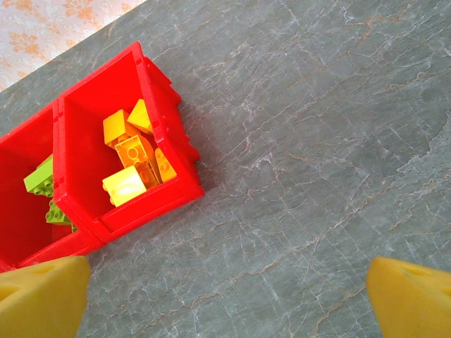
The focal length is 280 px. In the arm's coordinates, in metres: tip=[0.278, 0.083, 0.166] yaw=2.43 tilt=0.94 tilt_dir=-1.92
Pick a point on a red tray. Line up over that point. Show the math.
Red tray: pixel (176, 189)
Spot straight below the gripper: (312, 277)
Offset right in the picture ≈ -0.106 m
Offset up in the picture ≈ 0.076 m
Picture right, in the arm's axes = (cos(yaw), sin(yaw)) = (cos(2.43), sin(2.43)) = (-0.757, 0.653)
Picture up, in the arm's axes = (-sin(yaw), cos(yaw)) = (-0.653, -0.757)
Move = offset right × picture right + offset up × picture up = -0.106 × (-0.757, 0.653) + 0.076 × (-0.653, -0.757) = (0.031, -0.127) m
New position = tip + move = (0.278, 0.083) + (0.031, -0.127) = (0.309, -0.044) m
Distance to move = √(0.031² + (-0.127)²) = 0.131 m
Lined up to begin with (within 0.02 m)? 0.131 ≥ 0.02, so no
